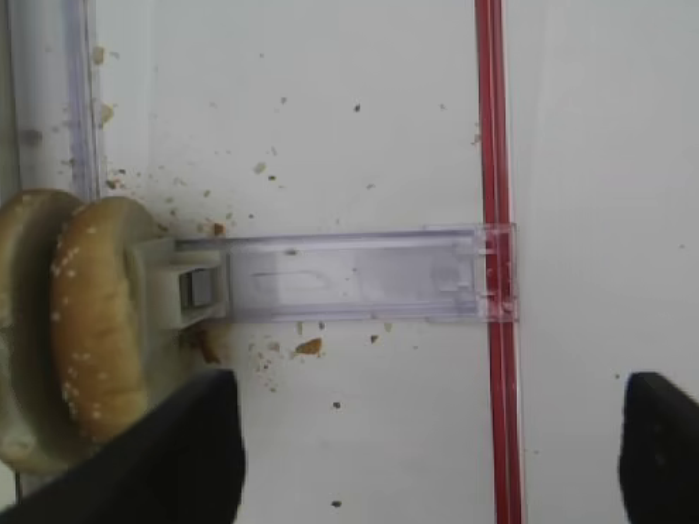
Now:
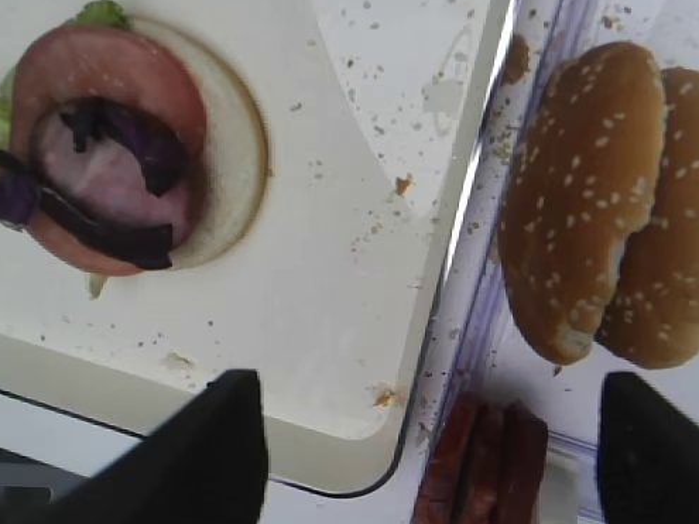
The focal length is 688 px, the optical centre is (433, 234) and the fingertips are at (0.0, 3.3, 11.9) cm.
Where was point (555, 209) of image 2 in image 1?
out of view
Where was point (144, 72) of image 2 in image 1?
out of view
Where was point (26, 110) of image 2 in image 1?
out of view
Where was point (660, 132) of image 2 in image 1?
[8, 243]
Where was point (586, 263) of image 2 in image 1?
out of view
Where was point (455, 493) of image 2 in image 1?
out of view
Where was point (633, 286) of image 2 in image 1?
[62, 378]
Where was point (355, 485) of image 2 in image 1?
out of view
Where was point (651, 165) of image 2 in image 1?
out of view
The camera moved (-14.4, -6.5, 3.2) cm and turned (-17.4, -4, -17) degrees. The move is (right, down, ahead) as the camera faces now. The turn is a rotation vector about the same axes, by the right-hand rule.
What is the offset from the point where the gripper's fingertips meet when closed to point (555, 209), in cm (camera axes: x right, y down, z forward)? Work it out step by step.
Match in image 1: out of view, so can't triangulate
Depth by eye ~ 16.7 cm
Right of the camera = (x - centre x) * depth / focal length = (555 - 433) * 16.7 / 688 = 3.0 cm
Down from the camera = (y - centre y) * depth / focal length = (209 - 234) * 16.7 / 688 = -0.6 cm
From the fingertips = (right, down, depth) - fingertips = (3.0, -0.6, 16.7) - (0.0, 3.3, 11.9) = (3.0, -3.9, 4.8) cm
If I closed now, would that point be between the fingertips? no
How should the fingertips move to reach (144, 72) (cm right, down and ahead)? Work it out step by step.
Match in image 1: out of view, so can't triangulate
Depth by eye ~ 23.5 cm
Right of the camera = (x - centre x) * depth / focal length = (144 - 433) * 23.5 / 688 = -9.9 cm
Down from the camera = (y - centre y) * depth / focal length = (72 - 234) * 23.5 / 688 = -5.5 cm
From the fingertips = (right, down, depth) - fingertips = (-9.9, -5.5, 23.5) - (0.0, 3.3, 11.9) = (-9.9, -8.8, 11.6) cm
If I closed now, would that point be between the fingertips? no
